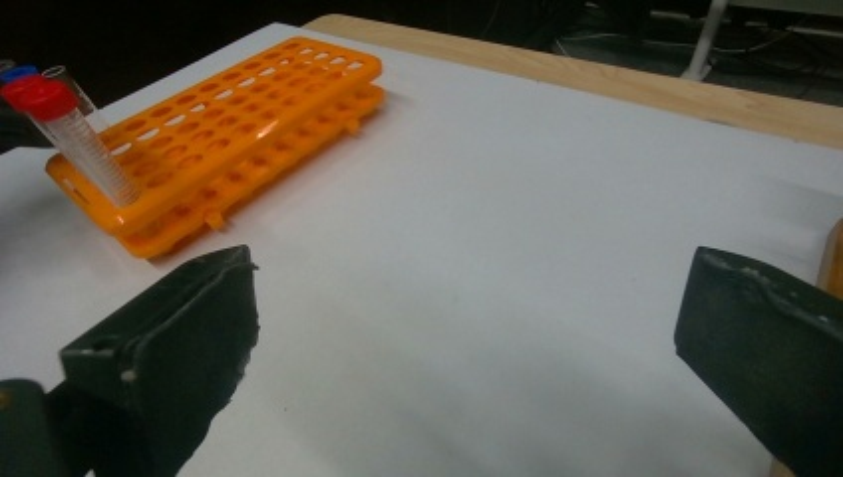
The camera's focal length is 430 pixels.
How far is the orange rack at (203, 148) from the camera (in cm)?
31.1
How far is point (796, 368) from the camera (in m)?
0.063
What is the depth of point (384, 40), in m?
0.552
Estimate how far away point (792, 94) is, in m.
1.375
